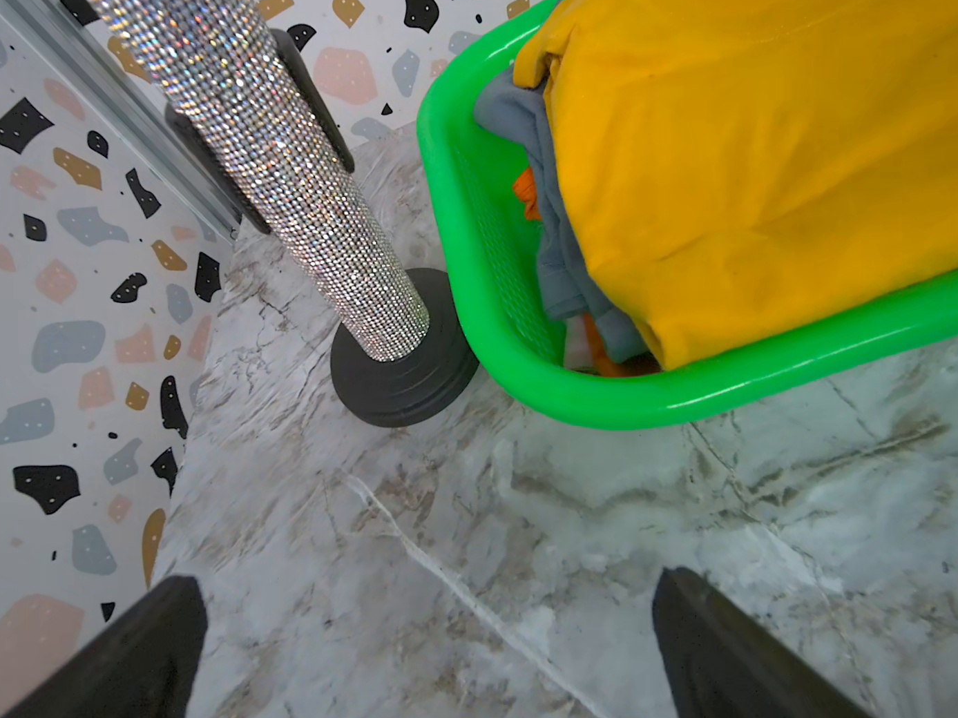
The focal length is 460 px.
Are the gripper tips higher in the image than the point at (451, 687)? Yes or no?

Yes.

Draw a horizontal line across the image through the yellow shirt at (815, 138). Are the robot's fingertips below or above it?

The robot's fingertips appear below the yellow shirt at (815, 138) in the image.

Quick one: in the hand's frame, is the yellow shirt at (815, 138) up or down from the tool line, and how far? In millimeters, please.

Move 69 millimeters up.

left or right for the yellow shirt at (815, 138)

For the yellow shirt at (815, 138), it's right.

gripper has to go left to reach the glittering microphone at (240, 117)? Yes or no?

yes

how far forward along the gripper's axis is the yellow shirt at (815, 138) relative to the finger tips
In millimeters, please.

127 millimeters along the approach axis.

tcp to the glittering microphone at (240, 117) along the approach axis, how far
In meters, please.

0.091 meters or so.

